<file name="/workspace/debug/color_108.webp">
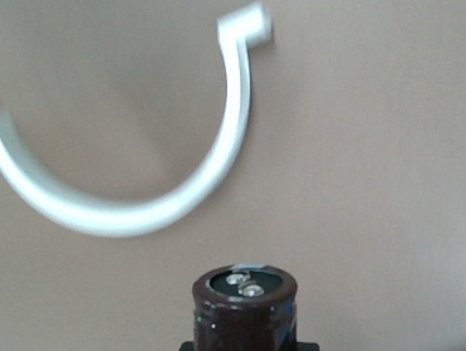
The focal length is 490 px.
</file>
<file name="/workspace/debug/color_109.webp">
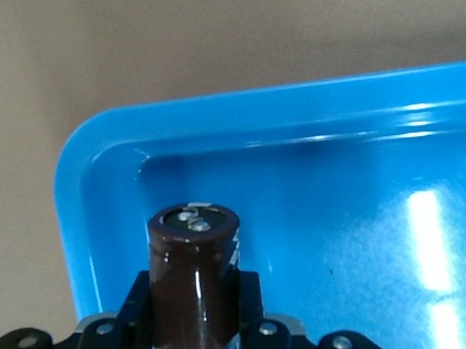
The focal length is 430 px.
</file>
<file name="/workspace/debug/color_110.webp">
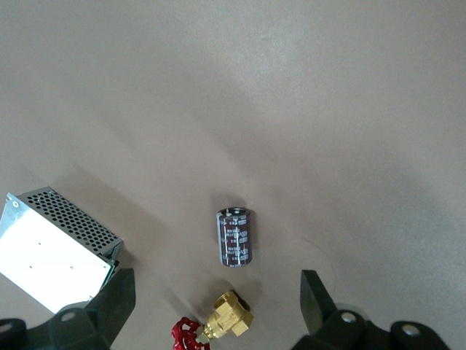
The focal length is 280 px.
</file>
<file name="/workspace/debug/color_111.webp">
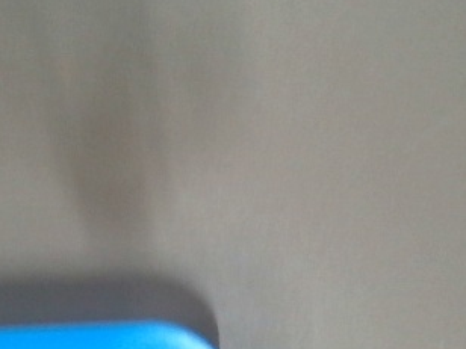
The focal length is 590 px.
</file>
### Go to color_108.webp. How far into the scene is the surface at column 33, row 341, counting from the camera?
347 millimetres

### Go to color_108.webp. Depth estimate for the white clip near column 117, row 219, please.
292 millimetres

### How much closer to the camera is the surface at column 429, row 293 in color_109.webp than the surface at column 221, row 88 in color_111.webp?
85 millimetres

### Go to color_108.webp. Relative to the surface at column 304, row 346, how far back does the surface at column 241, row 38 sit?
115 millimetres

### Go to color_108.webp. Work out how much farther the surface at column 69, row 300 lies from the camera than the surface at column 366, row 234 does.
50 millimetres

